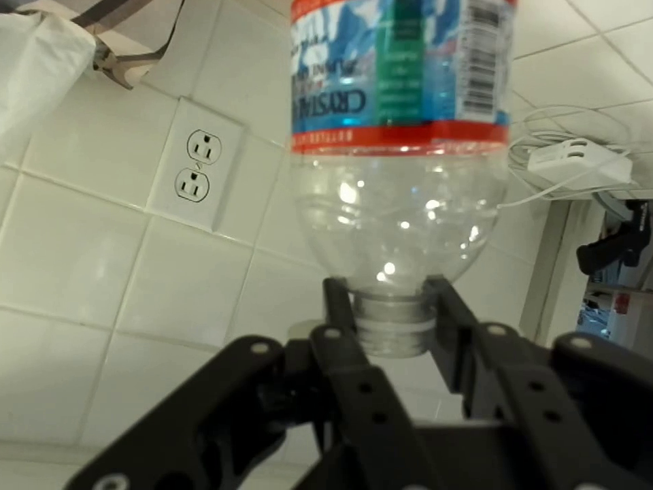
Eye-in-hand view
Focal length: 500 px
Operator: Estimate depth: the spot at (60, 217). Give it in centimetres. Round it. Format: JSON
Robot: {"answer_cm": 42}
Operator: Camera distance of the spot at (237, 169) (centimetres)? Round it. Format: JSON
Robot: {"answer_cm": 50}
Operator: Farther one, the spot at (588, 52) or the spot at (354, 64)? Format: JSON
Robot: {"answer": "spot at (588, 52)"}
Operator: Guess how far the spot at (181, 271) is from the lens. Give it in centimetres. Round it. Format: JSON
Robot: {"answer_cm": 48}
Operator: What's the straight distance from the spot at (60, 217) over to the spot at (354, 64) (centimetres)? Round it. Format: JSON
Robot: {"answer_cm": 37}
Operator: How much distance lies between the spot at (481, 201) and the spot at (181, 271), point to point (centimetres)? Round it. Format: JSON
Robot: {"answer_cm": 38}
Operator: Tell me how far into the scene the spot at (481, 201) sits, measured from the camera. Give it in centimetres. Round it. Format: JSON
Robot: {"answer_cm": 14}
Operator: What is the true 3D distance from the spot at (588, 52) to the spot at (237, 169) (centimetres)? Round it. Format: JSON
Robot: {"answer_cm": 32}
